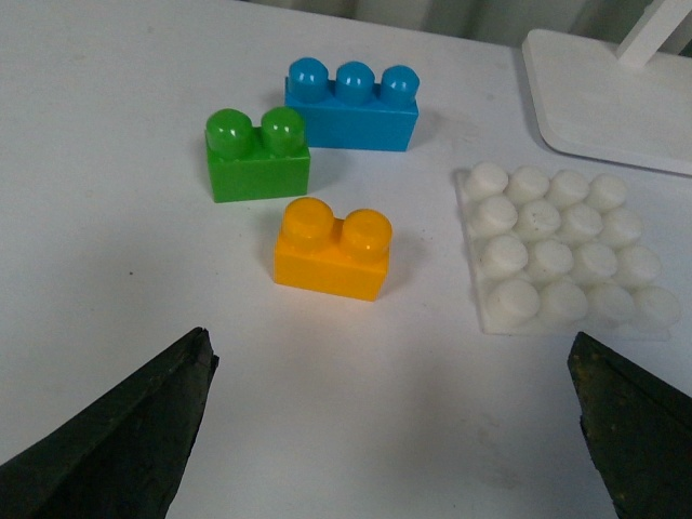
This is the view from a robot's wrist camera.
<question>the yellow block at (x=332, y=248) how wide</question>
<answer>6.1 cm</answer>
